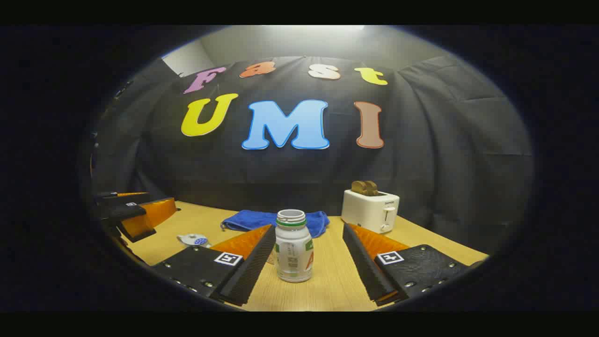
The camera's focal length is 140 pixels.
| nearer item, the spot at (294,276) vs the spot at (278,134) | The spot at (294,276). |
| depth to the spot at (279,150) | 553mm. |
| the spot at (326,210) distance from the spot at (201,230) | 503mm. |
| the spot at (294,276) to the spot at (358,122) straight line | 642mm. |
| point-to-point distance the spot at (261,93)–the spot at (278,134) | 269mm. |
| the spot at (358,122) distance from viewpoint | 529mm. |
